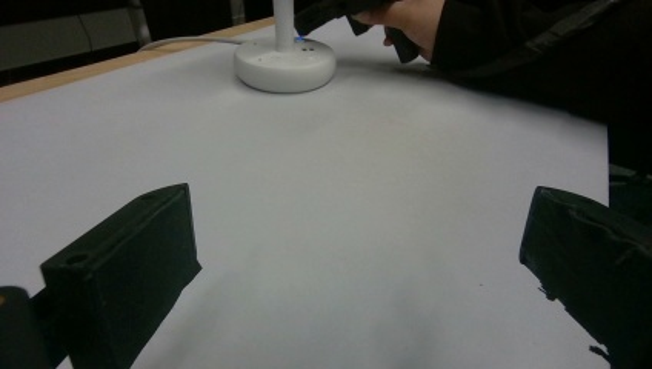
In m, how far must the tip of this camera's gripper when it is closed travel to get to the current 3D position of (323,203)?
0.119

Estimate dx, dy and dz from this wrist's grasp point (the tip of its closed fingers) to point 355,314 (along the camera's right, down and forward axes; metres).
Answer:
(0.005, 0.058, 0.055)

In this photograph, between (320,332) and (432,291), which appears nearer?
(320,332)

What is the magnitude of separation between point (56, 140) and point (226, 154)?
0.147m

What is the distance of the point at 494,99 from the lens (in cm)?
37.8

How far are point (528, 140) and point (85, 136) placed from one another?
398mm

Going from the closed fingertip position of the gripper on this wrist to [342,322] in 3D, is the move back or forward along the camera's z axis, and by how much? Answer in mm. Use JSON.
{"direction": "forward", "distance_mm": 52}

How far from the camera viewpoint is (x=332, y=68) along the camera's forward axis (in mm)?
387

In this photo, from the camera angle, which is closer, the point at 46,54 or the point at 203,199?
the point at 203,199

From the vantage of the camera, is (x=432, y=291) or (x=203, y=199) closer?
(x=432, y=291)

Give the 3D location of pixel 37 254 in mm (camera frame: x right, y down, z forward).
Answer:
(-164, 40, 188)

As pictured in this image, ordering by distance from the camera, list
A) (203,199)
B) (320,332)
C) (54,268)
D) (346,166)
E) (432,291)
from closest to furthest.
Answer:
(54,268)
(320,332)
(432,291)
(203,199)
(346,166)

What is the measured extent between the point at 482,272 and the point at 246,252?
137 mm

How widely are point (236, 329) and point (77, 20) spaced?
1.987m

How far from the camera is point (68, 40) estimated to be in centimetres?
157.3

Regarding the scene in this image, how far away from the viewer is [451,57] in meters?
0.378

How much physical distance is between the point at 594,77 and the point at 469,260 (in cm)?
26.8

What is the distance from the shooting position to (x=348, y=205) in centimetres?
23.2

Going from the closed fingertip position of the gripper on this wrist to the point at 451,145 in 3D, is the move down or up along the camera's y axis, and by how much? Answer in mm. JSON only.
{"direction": "up", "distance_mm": 43}

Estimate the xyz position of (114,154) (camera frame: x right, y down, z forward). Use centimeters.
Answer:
(-17.0, -2.4, 26.7)

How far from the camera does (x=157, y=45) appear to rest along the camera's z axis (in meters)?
0.519

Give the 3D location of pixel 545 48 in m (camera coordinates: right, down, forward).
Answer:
(0.217, -0.135, 0.328)

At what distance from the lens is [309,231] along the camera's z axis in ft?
0.694

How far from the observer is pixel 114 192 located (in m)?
0.231

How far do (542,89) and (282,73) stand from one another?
0.281 metres

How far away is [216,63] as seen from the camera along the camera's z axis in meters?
0.427

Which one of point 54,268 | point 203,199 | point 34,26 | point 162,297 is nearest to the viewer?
point 54,268
